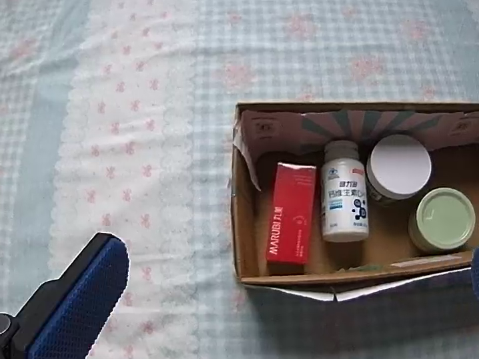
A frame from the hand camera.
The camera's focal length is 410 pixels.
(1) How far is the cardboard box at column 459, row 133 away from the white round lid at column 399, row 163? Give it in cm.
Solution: about 9.3 centimetres
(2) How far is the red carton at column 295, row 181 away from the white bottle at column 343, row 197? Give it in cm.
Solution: about 5.2 centimetres
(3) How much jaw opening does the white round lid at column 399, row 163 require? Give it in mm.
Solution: about 68 millimetres
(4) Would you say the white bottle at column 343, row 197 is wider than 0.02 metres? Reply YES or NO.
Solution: YES
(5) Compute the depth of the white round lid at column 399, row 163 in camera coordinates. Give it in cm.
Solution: about 42.5 centimetres
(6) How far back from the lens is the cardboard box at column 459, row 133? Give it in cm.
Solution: about 45.8 centimetres
